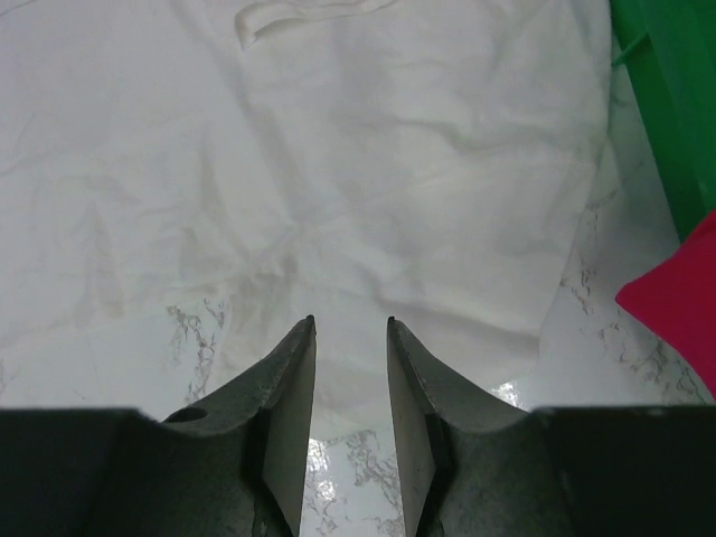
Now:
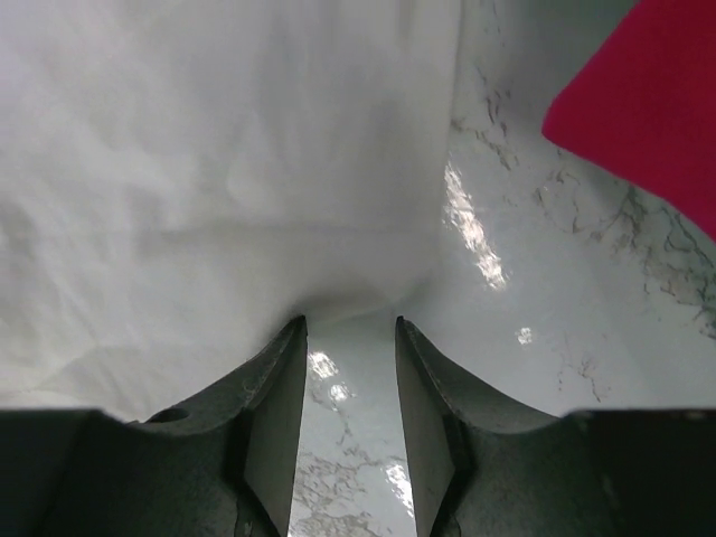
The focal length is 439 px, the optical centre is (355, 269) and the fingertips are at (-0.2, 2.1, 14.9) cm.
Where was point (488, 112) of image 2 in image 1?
[581, 279]
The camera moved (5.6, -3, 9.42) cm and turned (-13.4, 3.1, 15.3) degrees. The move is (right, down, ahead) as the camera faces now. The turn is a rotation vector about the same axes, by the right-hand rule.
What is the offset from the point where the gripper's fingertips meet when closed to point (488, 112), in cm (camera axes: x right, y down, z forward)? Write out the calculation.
In image 1: (581, 279)
Lens distortion: small
Corrected for the turn = (581, 279) rotated by (13.4, -3.1, -15.3) degrees = (541, 119)
Parallax in x = 541 - 488 = 53 px
Pixels from centre = 541 - 355 = 186 px
Depth = (focal length × move right - pixels from centre × move ahead) / parallax = (439 × 5.6 - 186 × 9.42) / 53 = (2458.4 - 1752.12) / 53 = 706.28 / 53 = 13.3 cm
Right of the camera = (x - centre x) × depth / focal length = (488 - 355) × 13.3 / 439 = 4.0 cm
Down from the camera = (y - centre y) × depth / focal length = (112 - 269) × 13.3 / 439 = -4.8 cm
Offset = (right, down, depth) - fingertips = (4.0, -4.8, 13.3) - (-0.2, 2.1, 14.9) = (4.2, -6.9, -1.6) cm
Between the fingers? no
